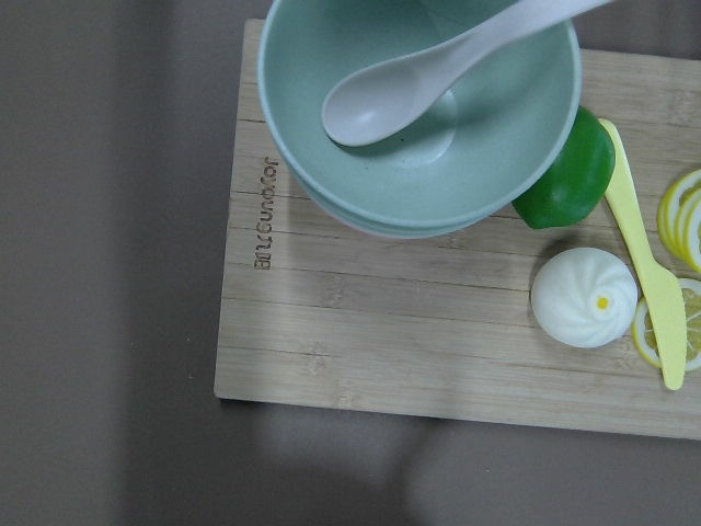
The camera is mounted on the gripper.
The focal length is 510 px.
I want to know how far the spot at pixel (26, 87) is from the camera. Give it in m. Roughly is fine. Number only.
0.33

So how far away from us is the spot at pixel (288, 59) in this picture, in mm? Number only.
225

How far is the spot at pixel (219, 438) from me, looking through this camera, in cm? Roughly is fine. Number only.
34

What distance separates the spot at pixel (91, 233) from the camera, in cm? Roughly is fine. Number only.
33

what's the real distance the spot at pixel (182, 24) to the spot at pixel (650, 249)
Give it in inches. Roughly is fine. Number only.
13

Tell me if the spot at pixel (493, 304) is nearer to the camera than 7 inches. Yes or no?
no

